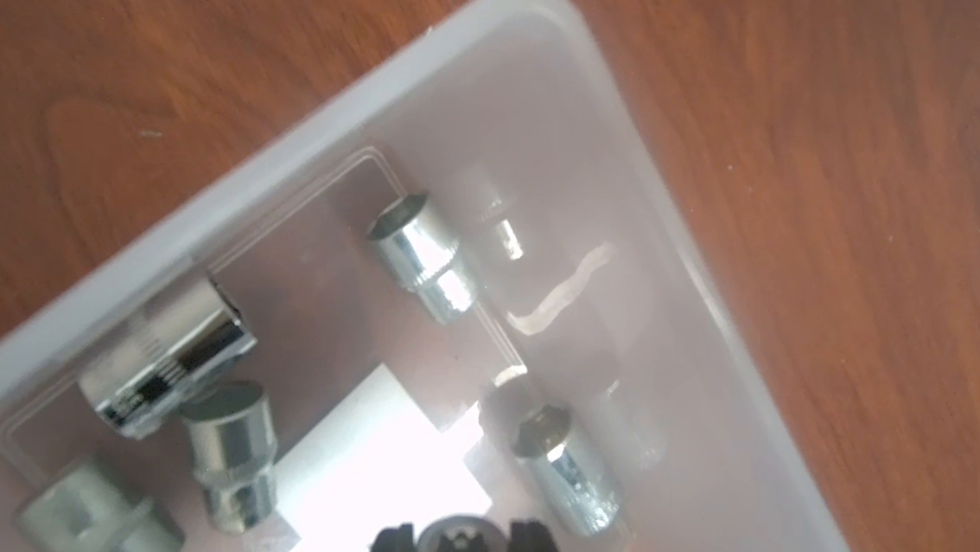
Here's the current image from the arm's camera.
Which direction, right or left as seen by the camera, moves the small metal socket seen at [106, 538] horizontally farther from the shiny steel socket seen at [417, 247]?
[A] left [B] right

A

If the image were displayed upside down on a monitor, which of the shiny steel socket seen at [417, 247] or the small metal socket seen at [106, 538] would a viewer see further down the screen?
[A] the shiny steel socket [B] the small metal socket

A

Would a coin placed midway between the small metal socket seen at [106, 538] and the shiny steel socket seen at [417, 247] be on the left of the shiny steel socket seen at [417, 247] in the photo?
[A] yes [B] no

A

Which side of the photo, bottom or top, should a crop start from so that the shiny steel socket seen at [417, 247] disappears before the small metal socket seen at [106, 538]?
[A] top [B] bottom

A

